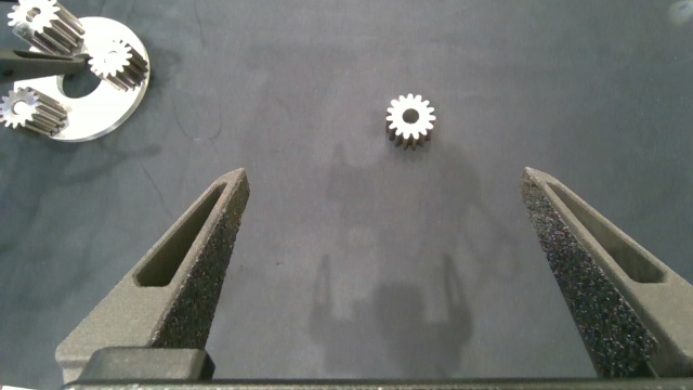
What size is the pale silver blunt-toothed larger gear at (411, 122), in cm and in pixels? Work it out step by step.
True size ≈ 4.6 cm
Opposite edges: (411, 94), (411, 147)
Size in pixels = 147 - 94 = 53 px
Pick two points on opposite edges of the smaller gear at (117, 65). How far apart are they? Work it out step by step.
True size ≈ 4.0 cm
Opposite edges: (107, 81), (131, 45)
Size in pixels = √((131 - 107)² + (81 - 45)²) = 43 px
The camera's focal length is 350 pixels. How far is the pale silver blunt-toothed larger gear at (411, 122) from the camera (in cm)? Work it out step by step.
Distance = focal length · true size / size in pixels = 350 · 4.6 / 53 = 30.4 cm
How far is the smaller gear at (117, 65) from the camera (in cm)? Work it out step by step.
Distance = focal length · true size / size in pixels = 350 · 4.0 / 43 = 32.6 cm
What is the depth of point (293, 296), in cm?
30.1
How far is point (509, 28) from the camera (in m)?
0.342
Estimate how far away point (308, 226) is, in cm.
31.3
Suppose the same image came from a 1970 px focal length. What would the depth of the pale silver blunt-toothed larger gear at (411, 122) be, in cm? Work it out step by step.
Distance = focal length · true size / size in pixels = 1970 · 4.6 / 53 = 171.0 cm
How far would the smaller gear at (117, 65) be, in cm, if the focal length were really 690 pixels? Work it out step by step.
Distance = focal length · true size / size in pixels = 690 · 4.0 / 43 = 64.2 cm
